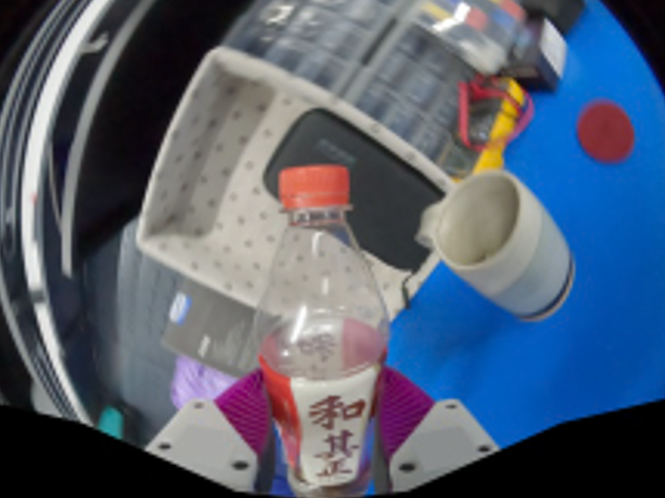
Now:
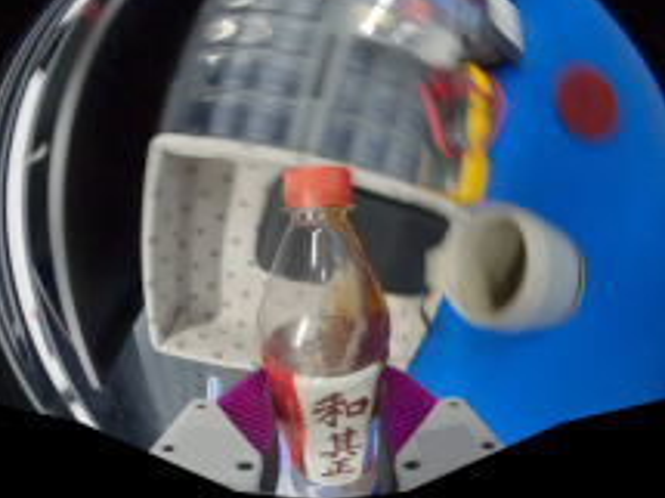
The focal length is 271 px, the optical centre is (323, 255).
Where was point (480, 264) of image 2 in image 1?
[473, 230]
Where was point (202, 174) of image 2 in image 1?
[240, 97]
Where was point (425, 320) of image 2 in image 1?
[404, 295]
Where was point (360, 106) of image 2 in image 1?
[400, 84]
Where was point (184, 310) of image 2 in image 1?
[177, 219]
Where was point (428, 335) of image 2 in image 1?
[405, 310]
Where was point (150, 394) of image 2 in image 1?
[116, 312]
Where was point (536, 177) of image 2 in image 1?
[545, 184]
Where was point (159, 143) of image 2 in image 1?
[214, 54]
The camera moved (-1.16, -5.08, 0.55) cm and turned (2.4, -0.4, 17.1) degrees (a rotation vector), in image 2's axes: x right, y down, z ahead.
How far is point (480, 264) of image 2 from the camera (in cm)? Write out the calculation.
Match in image 1: (473, 230)
Lens distortion: too large to triangulate
Estimated depth ≈ 17.7 cm
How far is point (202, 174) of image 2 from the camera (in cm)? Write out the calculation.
Match in image 1: (240, 97)
Lens distortion: too large to triangulate
Estimated depth ≈ 28.4 cm
